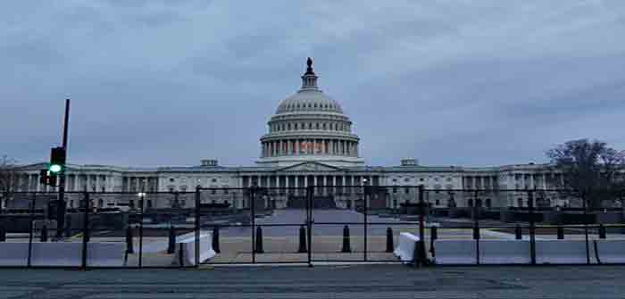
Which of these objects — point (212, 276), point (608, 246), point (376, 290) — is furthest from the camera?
point (608, 246)

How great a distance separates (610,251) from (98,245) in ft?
55.3

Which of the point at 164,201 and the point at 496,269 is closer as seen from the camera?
the point at 496,269

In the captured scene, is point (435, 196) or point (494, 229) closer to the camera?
point (435, 196)

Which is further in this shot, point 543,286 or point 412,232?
point 412,232

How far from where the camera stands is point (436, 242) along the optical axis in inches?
775

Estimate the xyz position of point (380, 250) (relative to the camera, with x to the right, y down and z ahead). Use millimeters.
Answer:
(2835, 4187, 24766)

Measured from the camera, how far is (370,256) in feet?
72.8

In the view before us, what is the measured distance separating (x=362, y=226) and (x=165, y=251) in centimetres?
2065

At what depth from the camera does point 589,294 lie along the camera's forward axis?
1292 cm

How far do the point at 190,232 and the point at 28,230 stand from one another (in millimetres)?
12294

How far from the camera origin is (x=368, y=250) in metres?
24.8

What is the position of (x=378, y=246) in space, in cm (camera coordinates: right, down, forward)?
(292, 433, 2655)

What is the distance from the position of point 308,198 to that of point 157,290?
7.11m

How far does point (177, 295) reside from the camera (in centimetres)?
1309

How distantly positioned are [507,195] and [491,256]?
11.4 ft

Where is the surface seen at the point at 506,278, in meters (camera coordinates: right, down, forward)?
(5.18, 3.45, 15.92)

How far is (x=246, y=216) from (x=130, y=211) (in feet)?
16.3

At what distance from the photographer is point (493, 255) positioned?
19.6m

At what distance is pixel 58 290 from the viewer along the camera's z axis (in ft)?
46.1

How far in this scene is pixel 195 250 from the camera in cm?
1953

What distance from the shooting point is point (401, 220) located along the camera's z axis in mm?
24453

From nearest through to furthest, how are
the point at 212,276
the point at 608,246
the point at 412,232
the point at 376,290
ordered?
1. the point at 376,290
2. the point at 212,276
3. the point at 608,246
4. the point at 412,232
